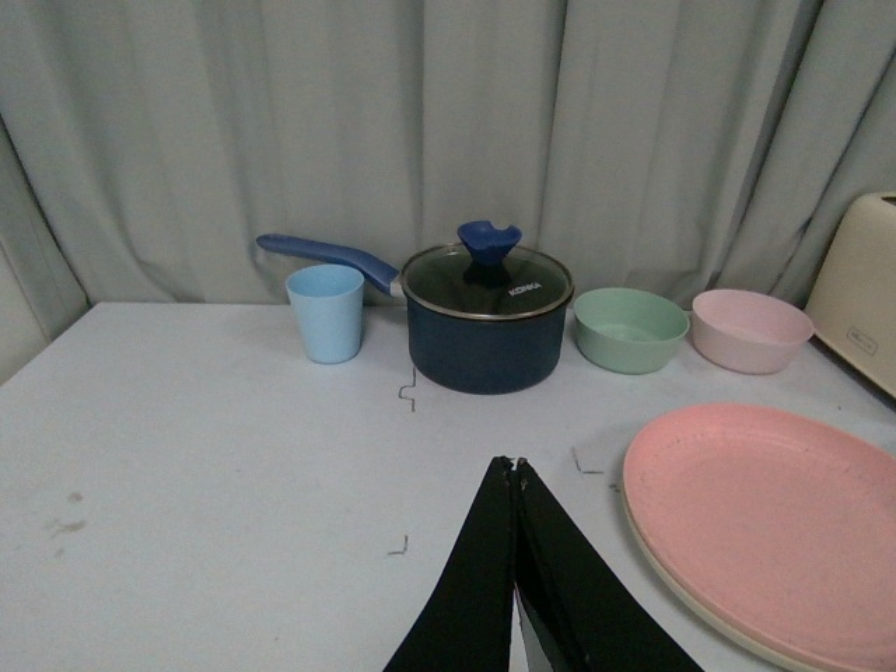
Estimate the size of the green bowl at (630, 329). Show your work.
True size ≈ 11.3 cm
Edges: (576, 331), (686, 331)
Size in pixels = 686 - 576 = 110 px
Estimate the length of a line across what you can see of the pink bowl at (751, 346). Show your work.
True size ≈ 11.1 cm
Edges: (694, 323), (804, 341)
Size in pixels = √((804 - 694)² + (341 - 323)²) = 111 px
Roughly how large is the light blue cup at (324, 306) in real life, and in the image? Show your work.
True size ≈ 10.2 cm
Edges: (324, 265), (324, 363)
Size in pixels = 363 - 265 = 98 px
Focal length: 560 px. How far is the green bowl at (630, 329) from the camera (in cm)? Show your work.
Depth = focal length · true size / size in pixels = 560 · 11.3 / 110 = 57.5 cm
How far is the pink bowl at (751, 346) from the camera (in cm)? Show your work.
Depth = focal length · true size / size in pixels = 560 · 11.1 / 111 = 56.0 cm
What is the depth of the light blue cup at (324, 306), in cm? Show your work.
Depth = focal length · true size / size in pixels = 560 · 10.2 / 98 = 58.3 cm
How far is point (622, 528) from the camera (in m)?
0.400
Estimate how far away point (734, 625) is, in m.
0.302
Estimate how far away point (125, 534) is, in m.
0.395
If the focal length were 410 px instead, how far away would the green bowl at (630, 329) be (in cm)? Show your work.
Depth = focal length · true size / size in pixels = 410 · 11.3 / 110 = 42.1 cm
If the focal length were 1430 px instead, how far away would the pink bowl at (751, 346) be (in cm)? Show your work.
Depth = focal length · true size / size in pixels = 1430 · 11.1 / 111 = 143.0 cm
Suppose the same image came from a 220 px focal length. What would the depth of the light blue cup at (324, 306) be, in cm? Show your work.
Depth = focal length · true size / size in pixels = 220 · 10.2 / 98 = 22.9 cm
